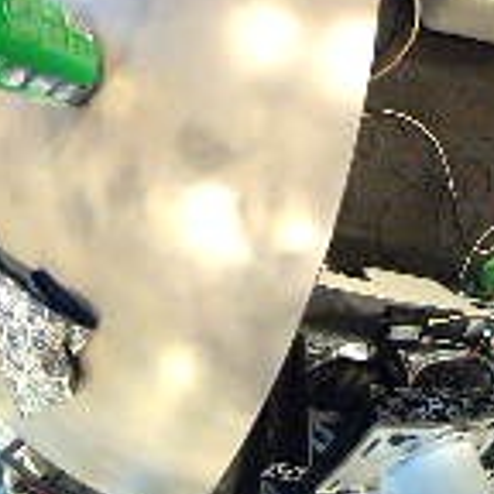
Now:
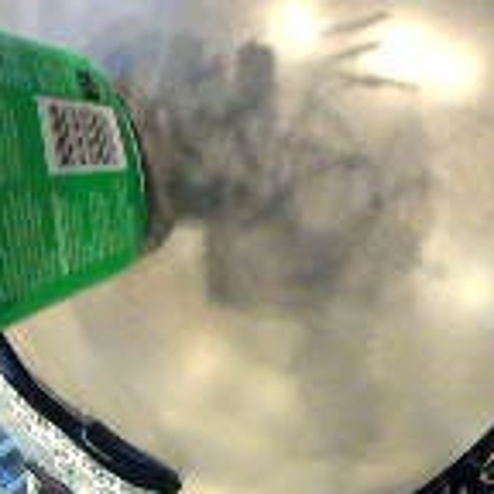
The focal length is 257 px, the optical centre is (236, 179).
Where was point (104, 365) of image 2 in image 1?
[54, 193]
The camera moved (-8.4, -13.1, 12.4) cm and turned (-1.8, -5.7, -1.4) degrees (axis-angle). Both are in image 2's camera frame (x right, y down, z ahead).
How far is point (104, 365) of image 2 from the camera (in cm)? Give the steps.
In image 1: (54, 193)
Lens distortion: too large to triangulate
Depth by eye ≈ 14.7 cm
